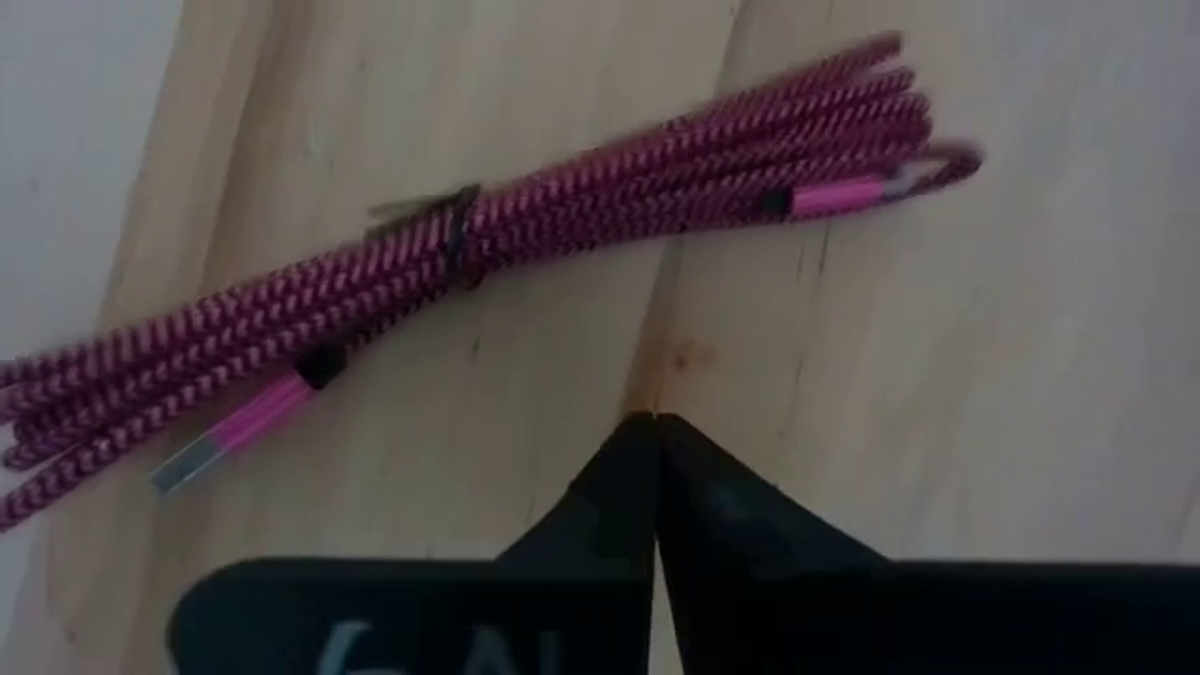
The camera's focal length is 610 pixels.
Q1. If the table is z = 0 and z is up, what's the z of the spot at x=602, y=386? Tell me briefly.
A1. Relative to the table, the height of the spot at x=602, y=386 is 0cm.

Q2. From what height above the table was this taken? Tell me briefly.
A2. The lens's height over the table is 11cm.

